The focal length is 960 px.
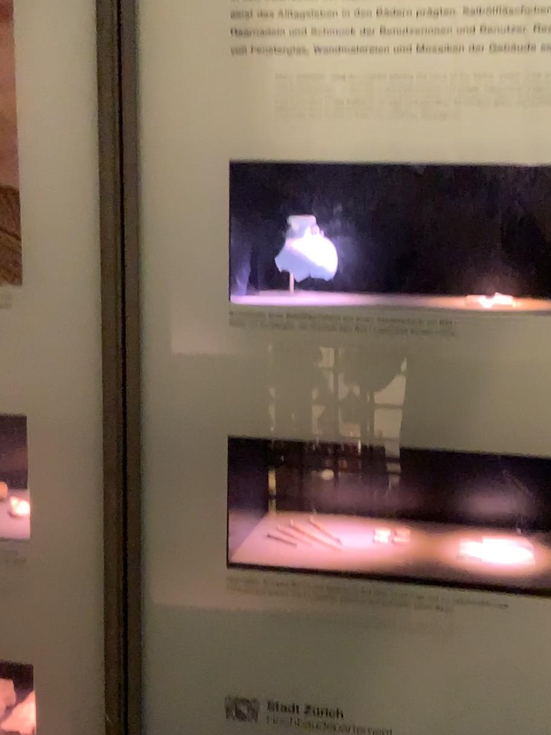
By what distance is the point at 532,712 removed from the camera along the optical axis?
1.05m

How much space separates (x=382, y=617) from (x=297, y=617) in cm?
10

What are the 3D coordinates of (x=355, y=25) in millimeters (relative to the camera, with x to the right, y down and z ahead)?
(82, -349, 968)

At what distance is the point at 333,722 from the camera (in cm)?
110

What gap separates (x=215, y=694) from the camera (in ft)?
3.70

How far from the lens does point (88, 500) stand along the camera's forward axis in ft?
3.73

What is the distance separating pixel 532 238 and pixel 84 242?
19.3 inches

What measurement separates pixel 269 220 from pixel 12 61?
35 cm

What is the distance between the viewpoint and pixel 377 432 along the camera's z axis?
103 centimetres

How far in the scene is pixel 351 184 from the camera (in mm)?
999

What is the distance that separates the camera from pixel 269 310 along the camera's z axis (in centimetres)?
103

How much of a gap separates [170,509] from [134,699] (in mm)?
232

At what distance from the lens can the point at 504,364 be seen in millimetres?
992

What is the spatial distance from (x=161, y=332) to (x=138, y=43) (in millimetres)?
311

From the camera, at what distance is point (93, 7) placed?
1.03 meters

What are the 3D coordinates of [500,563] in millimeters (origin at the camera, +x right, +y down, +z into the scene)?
(257, 224, 1101)

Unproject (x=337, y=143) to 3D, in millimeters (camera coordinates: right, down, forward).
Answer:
(65, -233, 993)
